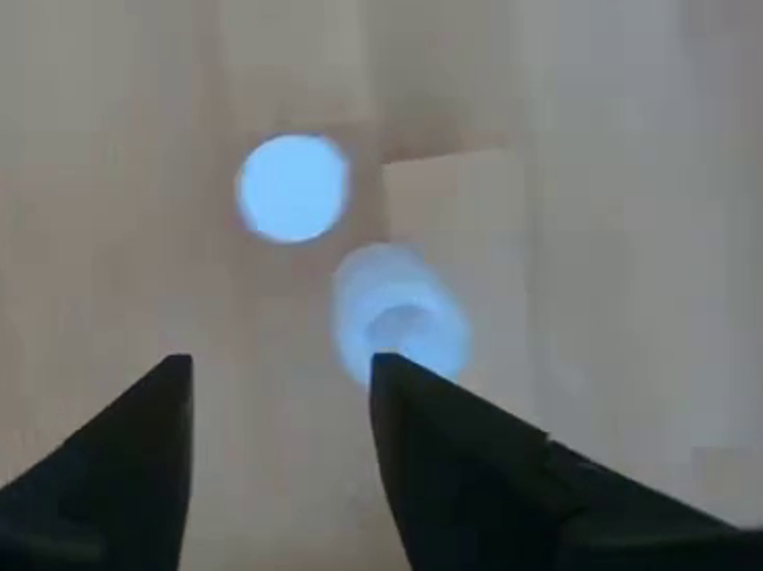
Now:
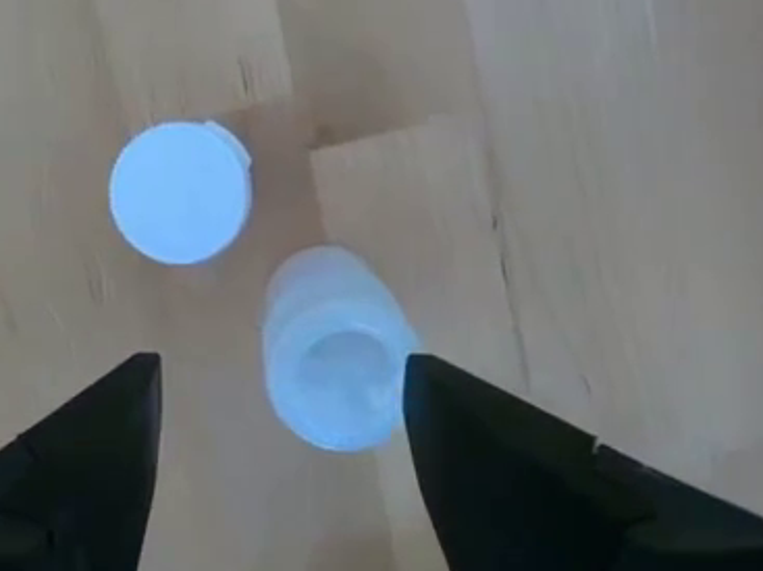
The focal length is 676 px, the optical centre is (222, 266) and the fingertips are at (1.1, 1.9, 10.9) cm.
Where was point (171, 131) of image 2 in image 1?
[292, 142]
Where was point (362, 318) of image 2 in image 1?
[420, 297]
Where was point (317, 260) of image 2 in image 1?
[378, 254]
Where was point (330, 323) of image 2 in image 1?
[393, 299]
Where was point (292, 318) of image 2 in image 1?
[359, 295]
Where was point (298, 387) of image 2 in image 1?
[366, 345]
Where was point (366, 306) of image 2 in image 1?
[423, 288]
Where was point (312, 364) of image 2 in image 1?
[377, 330]
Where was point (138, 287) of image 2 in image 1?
[235, 262]
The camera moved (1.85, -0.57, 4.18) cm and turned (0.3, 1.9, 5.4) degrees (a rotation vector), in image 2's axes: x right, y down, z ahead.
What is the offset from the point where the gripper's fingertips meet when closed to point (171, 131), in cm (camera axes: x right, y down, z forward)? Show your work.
In image 1: (292, 142)
Lens distortion: small
Without the rotation = (292, 142) rotated by (-0.3, -1.9, -5.4) degrees = (258, 141)
Parallax in x = 258 − 171 = 87 px
Pixels from centre = 258 − 222 = 36 px
Depth = (focal length × move right − pixels from centre × move ahead) ÷ parallax = (676 × 1.85 − 36 × 4.18) ÷ 87 = (1250.6 − 150.48) ÷ 87 = 1100.12 ÷ 87 = 12.6 cm
Right of the camera = (x − centre x) × depth ÷ focal length = (171 − 222) × 12.6 ÷ 676 = -1.0 cm
Down from the camera = (y − centre y) × depth ÷ focal length = (131 − 266) × 12.6 ÷ 676 = -2.5 cm
Offset = (right, down, depth) − fingertips = (-1.0, -2.5, 12.6) − (1.1, 1.9, 10.9) = (-2.1, -4.4, 1.7) cm
Between the fingers? no
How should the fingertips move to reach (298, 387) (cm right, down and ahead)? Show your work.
In image 1: (366, 345)
Lens distortion: small
Without the rotation = (366, 345) rotated by (-0.3, -1.9, -5.4) degrees = (350, 335)
Parallax in x = 350 − 298 = 52 px
Pixels from centre = 350 − 222 = 128 px
Depth = (focal length × move right − pixels from centre × move ahead) ÷ parallax = (676 × 1.85 − 128 × 4.18) ÷ 52 = (1250.6 − 535.04) ÷ 52 = 715.56 ÷ 52 = 13.8 cm
Right of the camera = (x − centre x) × depth ÷ focal length = (298 − 222) × 13.8 ÷ 676 = 1.6 cm
Down from the camera = (y − centre y) × depth ÷ focal length = (387 − 266) × 13.8 ÷ 676 = 2.5 cm
Offset = (right, down, depth) − fingertips = (1.6, 2.5, 13.8) − (1.1, 1.9, 10.9) = (0.5, 0.6, 2.9) cm
Between the fingers? no
